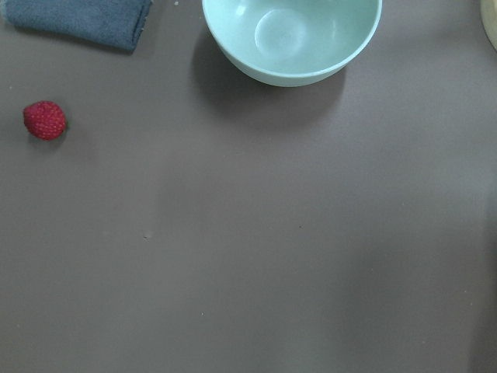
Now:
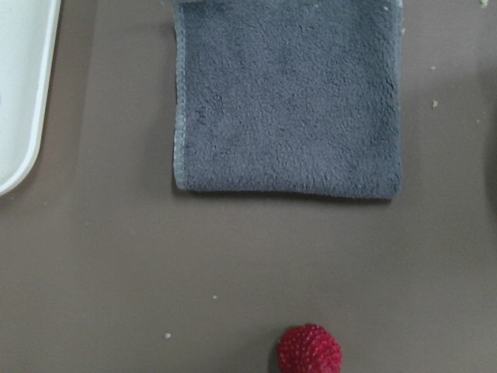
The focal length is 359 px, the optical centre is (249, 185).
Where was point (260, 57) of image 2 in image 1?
out of view
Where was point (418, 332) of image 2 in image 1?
[123, 130]
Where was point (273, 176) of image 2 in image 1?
[55, 18]
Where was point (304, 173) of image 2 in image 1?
[73, 20]
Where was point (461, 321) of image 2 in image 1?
[151, 129]
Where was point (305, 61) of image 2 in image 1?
out of view
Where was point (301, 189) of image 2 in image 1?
[72, 31]
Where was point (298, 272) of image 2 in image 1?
[62, 82]
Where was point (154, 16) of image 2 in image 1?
out of view
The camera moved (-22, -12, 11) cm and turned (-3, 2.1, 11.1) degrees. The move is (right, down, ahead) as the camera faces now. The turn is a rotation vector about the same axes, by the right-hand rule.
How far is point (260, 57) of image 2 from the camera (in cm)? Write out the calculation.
Match in image 1: out of view, so can't triangulate
Estimated depth ≈ 20.3 cm
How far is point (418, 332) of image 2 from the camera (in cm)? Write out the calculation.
Match in image 1: (123, 130)
Lens distortion: small
Without the rotation = (123, 130) rotated by (3, -2.1, -11.1) degrees = (97, 137)
Parallax in x = 97 - 418 = -321 px
Pixels from centre = 97 - 249 = -152 px
Depth = (focal length · move right - pixels from centre · move ahead) / parallax = (359 · (-22) - (-152) · 11) / (-321) = (-7898 - (-1672)) / (-321) = -6226 / (-321) = 19.4 cm
